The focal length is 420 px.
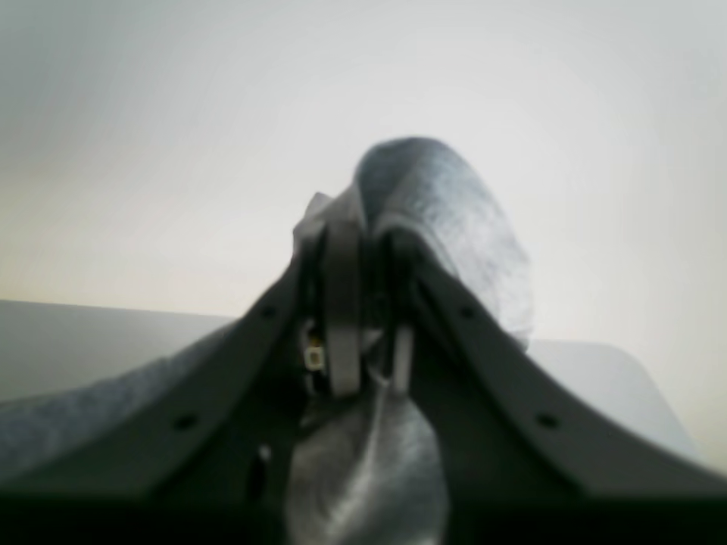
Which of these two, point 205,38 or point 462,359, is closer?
point 462,359

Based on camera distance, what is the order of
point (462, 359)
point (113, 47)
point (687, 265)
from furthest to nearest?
point (687, 265), point (113, 47), point (462, 359)

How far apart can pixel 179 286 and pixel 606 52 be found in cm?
63.6

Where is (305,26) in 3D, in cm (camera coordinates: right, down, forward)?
(-6.3, -26.8, 45.0)

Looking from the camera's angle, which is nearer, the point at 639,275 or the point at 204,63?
the point at 204,63

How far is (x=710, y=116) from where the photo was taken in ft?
1.678

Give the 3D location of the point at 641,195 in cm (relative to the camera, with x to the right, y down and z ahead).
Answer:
(38.9, -10.7, 57.1)

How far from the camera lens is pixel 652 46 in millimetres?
467

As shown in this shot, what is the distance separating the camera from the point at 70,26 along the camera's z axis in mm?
438

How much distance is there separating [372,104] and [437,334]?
466 mm

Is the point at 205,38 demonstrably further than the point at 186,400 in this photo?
Yes

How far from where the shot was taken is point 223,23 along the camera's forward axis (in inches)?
17.53

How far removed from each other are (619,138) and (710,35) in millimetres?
133

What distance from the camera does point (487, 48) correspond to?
46.5 centimetres

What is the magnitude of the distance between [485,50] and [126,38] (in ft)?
1.287

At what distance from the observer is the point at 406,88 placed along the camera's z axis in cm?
48.7

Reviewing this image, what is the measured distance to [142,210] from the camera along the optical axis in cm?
54.5

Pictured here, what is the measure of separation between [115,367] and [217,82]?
36.0 centimetres

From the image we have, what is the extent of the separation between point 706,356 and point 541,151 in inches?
21.80

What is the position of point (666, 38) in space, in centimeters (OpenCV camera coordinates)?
(34.4, -26.5, 46.1)

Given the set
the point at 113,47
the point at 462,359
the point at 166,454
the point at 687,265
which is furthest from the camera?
the point at 687,265

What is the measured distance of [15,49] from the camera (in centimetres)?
44.4

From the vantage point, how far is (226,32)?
0.448 meters
